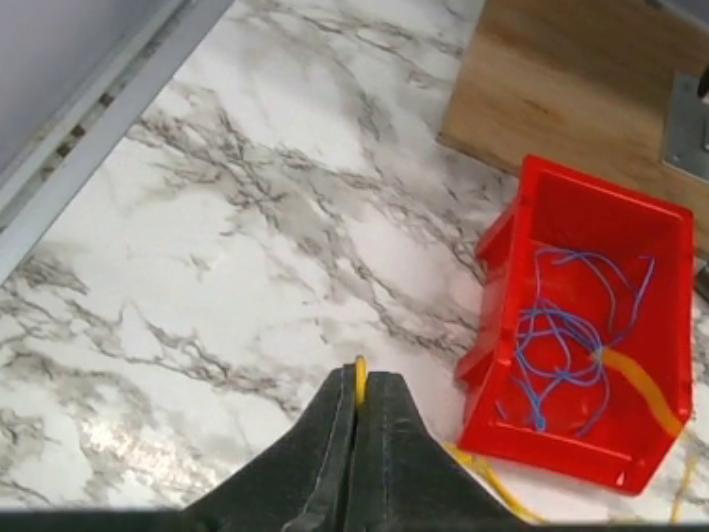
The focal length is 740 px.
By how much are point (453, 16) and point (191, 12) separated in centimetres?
20.3

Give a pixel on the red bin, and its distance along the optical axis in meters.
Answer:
(651, 232), 0.477 meters

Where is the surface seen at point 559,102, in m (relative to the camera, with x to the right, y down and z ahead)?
(0.158, -0.125, 0.565)

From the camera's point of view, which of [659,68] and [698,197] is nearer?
[698,197]

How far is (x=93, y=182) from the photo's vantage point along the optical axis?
1.543 feet

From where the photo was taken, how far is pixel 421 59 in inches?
22.42

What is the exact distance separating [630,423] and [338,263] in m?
0.211

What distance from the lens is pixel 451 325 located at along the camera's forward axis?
0.482 metres

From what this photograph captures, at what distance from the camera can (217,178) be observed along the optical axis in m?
0.490

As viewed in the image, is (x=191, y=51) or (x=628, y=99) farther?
(x=628, y=99)

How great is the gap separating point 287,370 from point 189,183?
13.8 centimetres

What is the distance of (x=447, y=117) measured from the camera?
53.6 centimetres

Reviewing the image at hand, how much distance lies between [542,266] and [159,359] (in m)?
0.262

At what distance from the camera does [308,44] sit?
0.551m

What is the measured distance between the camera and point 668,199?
0.552 metres

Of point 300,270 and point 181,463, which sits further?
point 300,270

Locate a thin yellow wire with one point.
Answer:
(489,480)

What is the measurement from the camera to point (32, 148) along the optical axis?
49.8 centimetres

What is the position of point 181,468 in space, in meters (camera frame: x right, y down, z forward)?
(-0.095, 0.113, 0.411)
